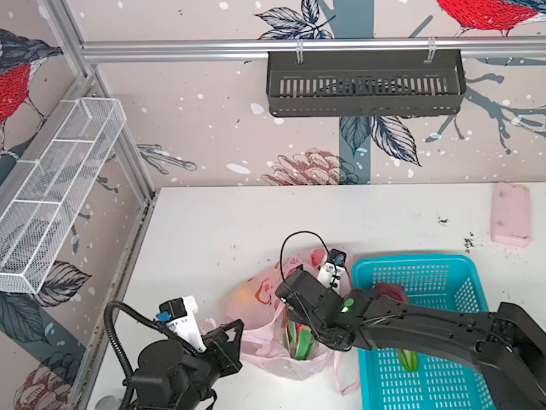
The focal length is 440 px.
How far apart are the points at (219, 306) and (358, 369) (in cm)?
34.6
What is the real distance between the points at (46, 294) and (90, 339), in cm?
18.7
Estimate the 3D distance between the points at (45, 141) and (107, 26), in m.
0.294
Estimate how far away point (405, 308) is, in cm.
60.6
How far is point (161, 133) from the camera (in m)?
1.161
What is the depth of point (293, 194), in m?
1.250
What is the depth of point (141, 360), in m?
0.579
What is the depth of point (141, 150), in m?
1.197
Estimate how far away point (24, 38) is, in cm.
82.6
